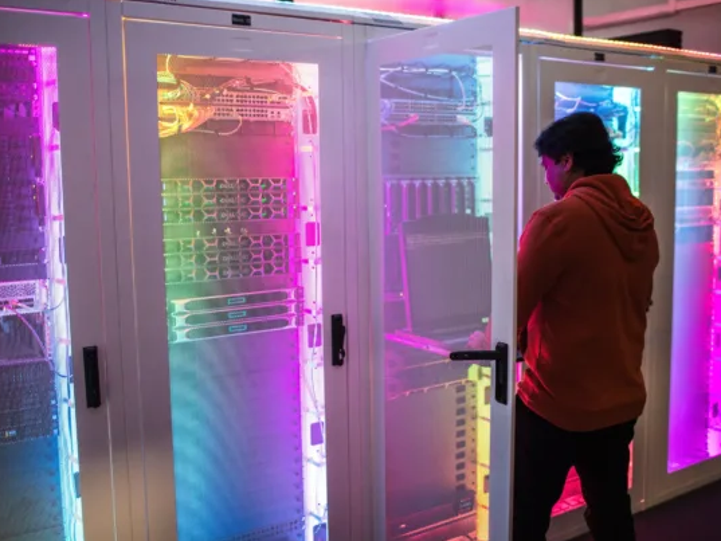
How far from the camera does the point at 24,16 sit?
1936mm

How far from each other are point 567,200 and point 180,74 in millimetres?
1199

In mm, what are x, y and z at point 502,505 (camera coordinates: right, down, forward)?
(398, 657, 2102)

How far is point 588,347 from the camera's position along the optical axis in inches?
80.1

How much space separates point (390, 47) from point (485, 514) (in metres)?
1.72

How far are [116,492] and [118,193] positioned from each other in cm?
87

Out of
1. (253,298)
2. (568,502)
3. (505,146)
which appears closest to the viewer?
(505,146)

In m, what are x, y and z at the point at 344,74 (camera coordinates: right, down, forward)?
(-0.05, -0.64, 2.47)

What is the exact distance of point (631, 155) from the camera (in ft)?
10.9

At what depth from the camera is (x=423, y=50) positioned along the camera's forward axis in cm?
226

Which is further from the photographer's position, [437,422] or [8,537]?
[437,422]

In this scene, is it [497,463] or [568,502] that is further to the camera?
[568,502]

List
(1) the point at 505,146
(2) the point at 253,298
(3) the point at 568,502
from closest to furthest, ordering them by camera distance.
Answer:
(1) the point at 505,146, (2) the point at 253,298, (3) the point at 568,502

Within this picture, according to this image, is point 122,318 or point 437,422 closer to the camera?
point 122,318

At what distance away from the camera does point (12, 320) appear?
81.6 inches

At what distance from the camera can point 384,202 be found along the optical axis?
8.35ft

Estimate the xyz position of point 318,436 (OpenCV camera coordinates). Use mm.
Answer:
(-146, 583, 2634)

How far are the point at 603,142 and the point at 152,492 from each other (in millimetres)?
1670

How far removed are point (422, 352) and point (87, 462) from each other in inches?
44.8

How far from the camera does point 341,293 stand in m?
2.54

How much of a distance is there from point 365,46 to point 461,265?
2.60 ft

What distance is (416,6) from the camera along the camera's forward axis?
3.63m

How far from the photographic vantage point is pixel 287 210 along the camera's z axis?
8.14 ft
